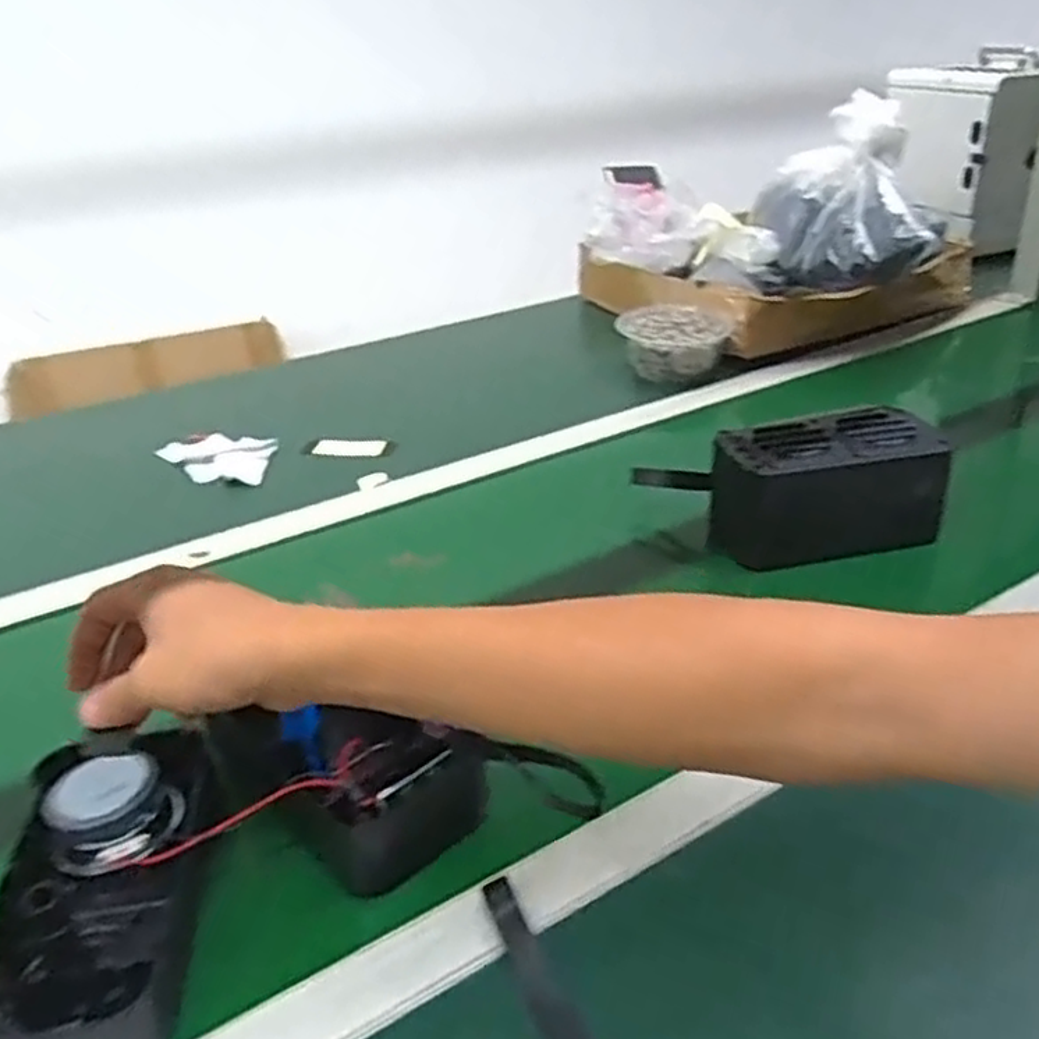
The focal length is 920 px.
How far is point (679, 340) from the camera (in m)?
1.083
